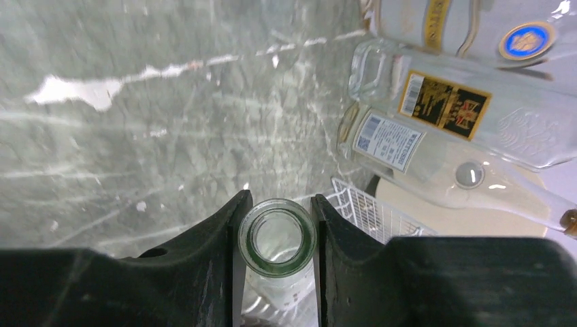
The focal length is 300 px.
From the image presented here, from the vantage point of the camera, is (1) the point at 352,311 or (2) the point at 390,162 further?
(2) the point at 390,162

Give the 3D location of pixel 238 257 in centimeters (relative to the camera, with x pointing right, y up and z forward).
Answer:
(-2.1, -3.6, 11.2)

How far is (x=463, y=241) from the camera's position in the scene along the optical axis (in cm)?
3.5

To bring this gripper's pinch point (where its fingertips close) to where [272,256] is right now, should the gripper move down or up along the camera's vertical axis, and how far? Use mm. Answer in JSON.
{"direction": "down", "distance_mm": 21}

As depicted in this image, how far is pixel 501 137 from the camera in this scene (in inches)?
9.58

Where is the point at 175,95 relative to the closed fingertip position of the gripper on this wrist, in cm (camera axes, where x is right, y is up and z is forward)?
(-6.6, 5.9, 2.9)

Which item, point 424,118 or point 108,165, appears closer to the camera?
point 108,165

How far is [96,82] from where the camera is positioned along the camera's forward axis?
0.144 meters

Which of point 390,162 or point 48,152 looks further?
point 390,162

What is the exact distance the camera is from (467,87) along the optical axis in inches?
9.63

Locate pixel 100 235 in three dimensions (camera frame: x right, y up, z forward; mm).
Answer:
(-120, -45, 181)

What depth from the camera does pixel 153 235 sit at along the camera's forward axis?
0.213 meters

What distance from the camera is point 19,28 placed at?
0.116 m

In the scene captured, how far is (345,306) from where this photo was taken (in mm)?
65

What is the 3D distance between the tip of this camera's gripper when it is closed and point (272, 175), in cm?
14.5

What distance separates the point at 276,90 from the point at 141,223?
0.465 ft

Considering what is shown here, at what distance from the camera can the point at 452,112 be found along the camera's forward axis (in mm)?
260

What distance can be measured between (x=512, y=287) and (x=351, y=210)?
41.9cm

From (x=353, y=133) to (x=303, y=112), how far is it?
8.6 centimetres

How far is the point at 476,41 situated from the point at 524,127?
7.7 cm

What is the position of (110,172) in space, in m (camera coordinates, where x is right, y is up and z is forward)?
(-0.106, -0.006, 0.169)

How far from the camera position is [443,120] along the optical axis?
0.268m

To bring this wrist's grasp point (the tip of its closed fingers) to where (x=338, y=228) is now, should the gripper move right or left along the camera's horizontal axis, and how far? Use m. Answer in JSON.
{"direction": "right", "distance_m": 0.020}

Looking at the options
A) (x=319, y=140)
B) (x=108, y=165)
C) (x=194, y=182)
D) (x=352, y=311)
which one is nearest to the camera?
(x=352, y=311)

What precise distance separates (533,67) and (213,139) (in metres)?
0.245

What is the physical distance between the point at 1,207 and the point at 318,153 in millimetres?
266

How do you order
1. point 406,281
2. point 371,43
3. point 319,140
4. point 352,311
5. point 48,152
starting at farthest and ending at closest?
point 319,140, point 371,43, point 48,152, point 352,311, point 406,281
